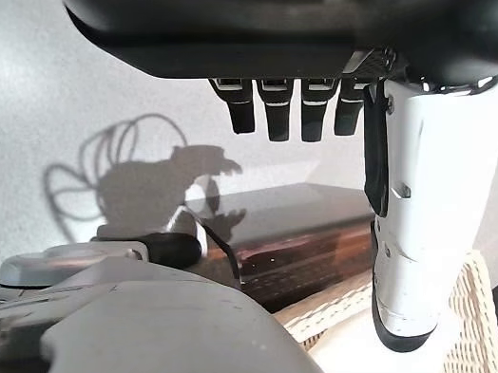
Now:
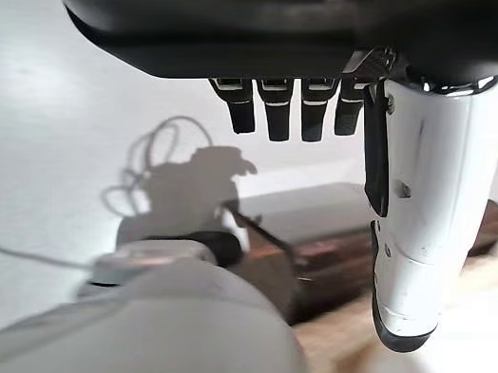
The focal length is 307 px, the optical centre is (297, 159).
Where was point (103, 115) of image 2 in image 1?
[51, 110]
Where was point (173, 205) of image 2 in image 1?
[127, 206]
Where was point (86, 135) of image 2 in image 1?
[31, 131]
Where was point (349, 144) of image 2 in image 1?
[312, 146]
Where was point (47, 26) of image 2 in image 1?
out of view
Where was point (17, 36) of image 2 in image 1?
out of view
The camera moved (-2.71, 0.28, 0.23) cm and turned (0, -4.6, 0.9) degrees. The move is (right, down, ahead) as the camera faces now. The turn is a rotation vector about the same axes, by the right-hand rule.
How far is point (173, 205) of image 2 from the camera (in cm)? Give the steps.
In image 1: (127, 206)
Lens distortion: small
Without the rotation = (127, 206) rotated by (0, 4.6, -0.9) degrees = (159, 207)
Disparity in x = 159 - 173 = -14 px
Pixels from centre = 159 - 297 = -138 px
Depth = (focal length · move right - pixels from centre · move ahead) / disparity = (307 · (-2.71) - (-138) · 0.23) / (-14) = (-831.97 - (-31.74)) / (-14) = -800.23 / (-14) = 57.2 cm
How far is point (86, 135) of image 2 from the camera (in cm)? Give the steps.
In image 1: (31, 131)
Lens distortion: small
Without the rotation = (31, 131) rotated by (0, 4.6, -0.9) degrees = (71, 136)
Disparity in x = 71 - 86 = -15 px
Pixels from centre = 71 - 297 = -226 px
Depth = (focal length · move right - pixels from centre · move ahead) / disparity = (307 · (-2.71) - (-226) · 0.23) / (-15) = (-831.97 - (-51.98)) / (-15) = -779.99 / (-15) = 52.0 cm
